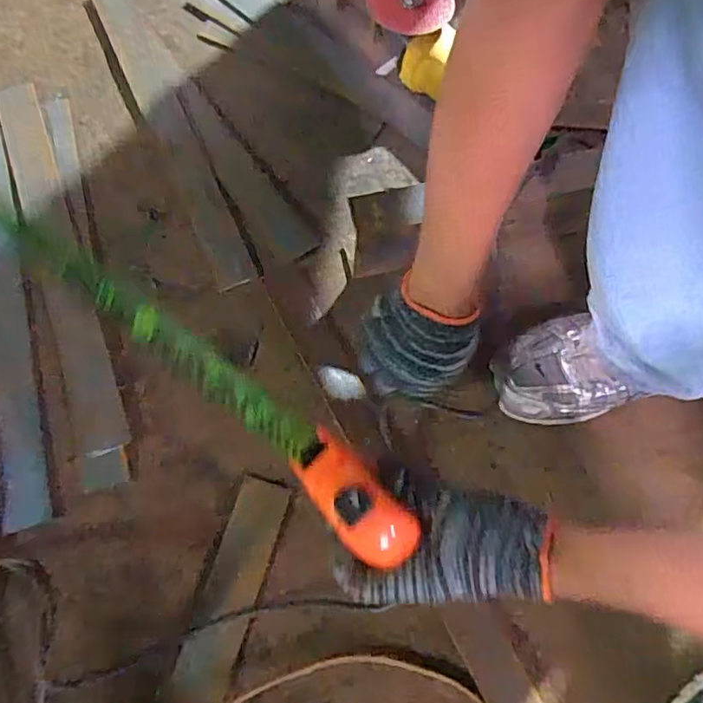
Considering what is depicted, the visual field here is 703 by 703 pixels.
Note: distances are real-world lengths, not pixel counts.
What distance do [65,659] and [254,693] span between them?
164 millimetres

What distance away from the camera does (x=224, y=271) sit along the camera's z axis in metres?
0.634

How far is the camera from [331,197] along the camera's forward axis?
0.688 m

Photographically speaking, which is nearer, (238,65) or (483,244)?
(483,244)

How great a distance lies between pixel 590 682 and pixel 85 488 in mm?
493

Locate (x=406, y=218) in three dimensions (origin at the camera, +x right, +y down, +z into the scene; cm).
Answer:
(5.3, -13.0, 56.7)

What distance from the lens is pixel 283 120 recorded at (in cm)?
71.0

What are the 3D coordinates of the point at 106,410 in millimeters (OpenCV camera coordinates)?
(-244, 58, 578)

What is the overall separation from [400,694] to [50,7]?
906 millimetres

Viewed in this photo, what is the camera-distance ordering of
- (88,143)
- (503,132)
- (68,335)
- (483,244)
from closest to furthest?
(503,132)
(483,244)
(68,335)
(88,143)

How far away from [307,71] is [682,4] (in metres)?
0.527

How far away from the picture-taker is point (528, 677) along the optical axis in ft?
1.736

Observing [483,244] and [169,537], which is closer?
[483,244]

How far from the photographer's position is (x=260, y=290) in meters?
0.636

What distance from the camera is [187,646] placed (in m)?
0.520

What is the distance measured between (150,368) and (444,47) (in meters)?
0.499

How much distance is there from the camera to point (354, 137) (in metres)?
0.715

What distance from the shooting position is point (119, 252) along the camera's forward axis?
2.121ft

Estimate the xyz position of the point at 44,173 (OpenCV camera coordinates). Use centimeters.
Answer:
(-35.2, -20.4, 65.4)

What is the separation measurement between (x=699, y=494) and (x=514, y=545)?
34.3 cm

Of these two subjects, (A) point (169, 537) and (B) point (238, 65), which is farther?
(B) point (238, 65)

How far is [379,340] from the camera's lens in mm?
486

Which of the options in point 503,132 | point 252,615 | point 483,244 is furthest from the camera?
point 252,615
